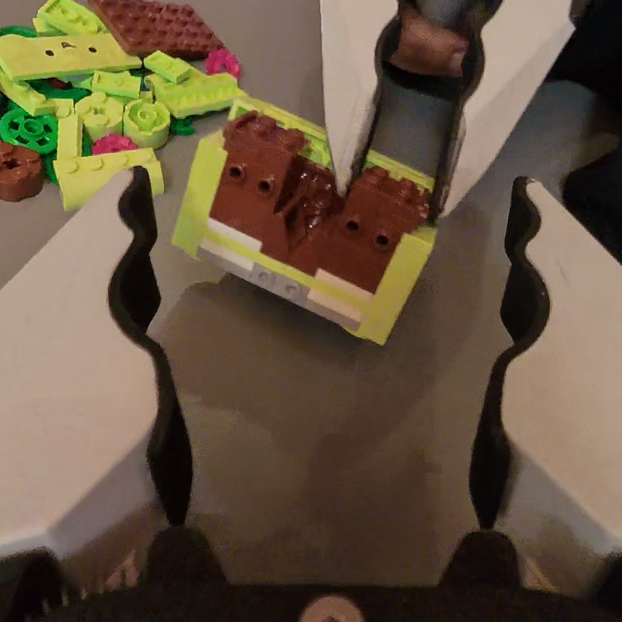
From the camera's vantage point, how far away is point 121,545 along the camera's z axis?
0.072m

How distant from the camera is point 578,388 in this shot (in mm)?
78

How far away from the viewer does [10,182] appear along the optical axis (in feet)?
0.598

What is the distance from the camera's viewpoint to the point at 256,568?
0.531 ft

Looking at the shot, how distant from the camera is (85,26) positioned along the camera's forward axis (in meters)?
0.217

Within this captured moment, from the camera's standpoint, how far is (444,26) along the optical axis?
209 millimetres

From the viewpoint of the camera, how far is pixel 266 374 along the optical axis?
0.609 ft

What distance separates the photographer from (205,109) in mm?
221

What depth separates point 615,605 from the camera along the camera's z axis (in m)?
0.066
